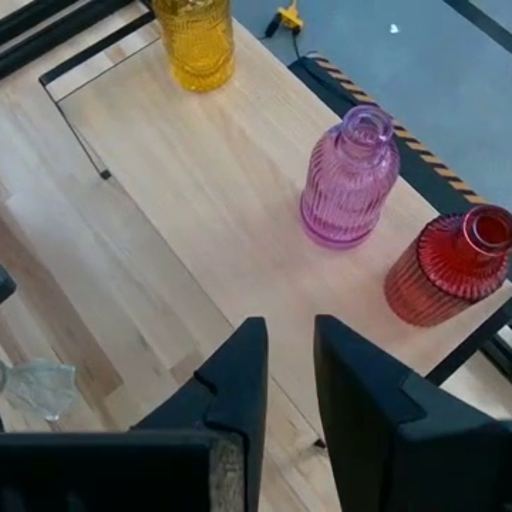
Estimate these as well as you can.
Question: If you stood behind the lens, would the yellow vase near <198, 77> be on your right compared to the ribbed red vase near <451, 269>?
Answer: no

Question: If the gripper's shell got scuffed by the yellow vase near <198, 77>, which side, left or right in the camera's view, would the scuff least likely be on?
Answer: right

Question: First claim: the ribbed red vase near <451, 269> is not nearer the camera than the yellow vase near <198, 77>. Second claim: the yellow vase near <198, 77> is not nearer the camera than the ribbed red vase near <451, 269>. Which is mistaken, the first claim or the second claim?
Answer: the first claim

